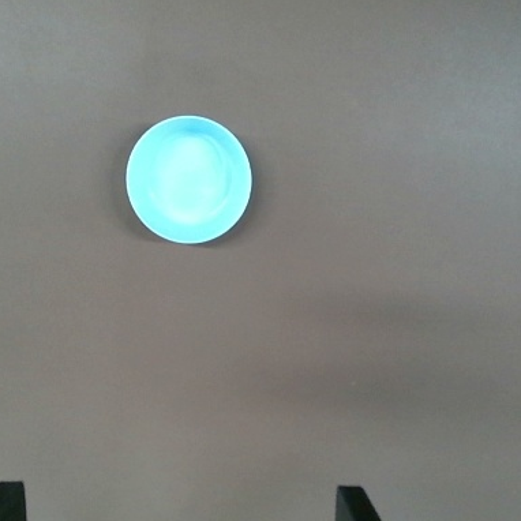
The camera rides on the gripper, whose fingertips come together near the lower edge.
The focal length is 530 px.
Q: What's the approach distance from the fingertips to the blue bowl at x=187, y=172?
A: 15.8 inches
Q: To center the gripper's aim on the blue bowl, which vertical direction in the camera picture?
A: Up
